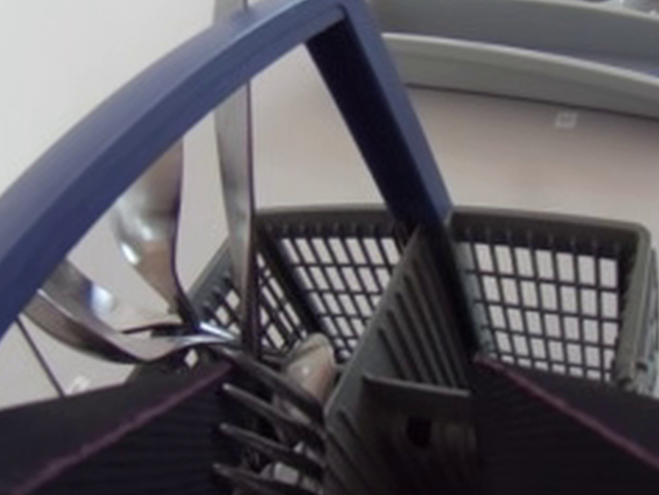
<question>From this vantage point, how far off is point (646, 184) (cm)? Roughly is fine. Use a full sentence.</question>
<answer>In this image, the depth of point (646, 184) is roughly 34cm.</answer>
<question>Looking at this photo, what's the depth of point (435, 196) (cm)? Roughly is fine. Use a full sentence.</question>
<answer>From the lens, point (435, 196) is about 19cm away.</answer>
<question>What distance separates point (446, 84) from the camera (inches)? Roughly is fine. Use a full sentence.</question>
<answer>The camera is separated from point (446, 84) by 19in.</answer>
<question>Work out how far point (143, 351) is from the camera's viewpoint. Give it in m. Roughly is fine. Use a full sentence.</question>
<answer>In camera coordinates, point (143, 351) has a depth of 0.18m.</answer>
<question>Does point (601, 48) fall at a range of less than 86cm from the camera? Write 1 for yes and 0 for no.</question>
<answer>1</answer>
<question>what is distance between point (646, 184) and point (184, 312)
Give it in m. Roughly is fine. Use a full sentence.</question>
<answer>Point (646, 184) and point (184, 312) are 0.28m apart.</answer>
